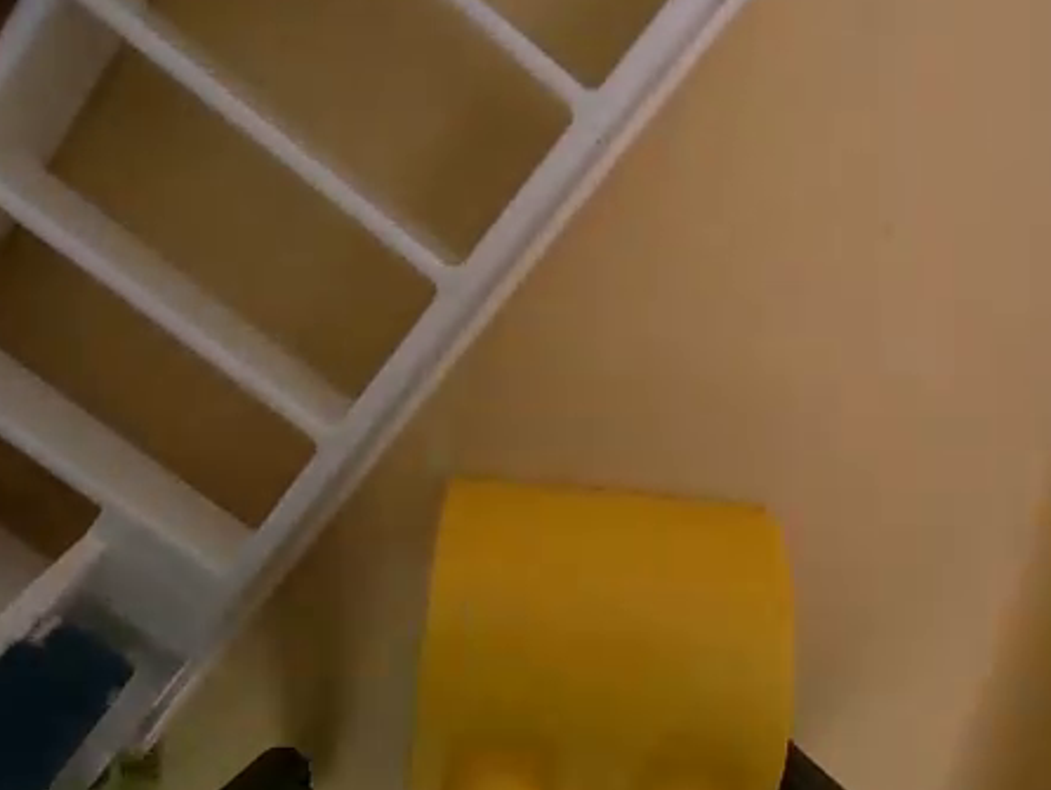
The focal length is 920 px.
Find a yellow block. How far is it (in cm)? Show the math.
Pixel: (613, 619)
Opposite edges: (413, 745), (782, 769)
Size in pixels = sqrt((782 - 413)^2 + (769 - 745)^2) = 370 px
Real size: about 3.1 cm
Depth = focal length * real size / size in pixels = 920 * 3.1 / 370 = 7.7 cm
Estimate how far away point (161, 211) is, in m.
0.083
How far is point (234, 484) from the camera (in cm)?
8.9
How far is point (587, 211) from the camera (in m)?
0.082
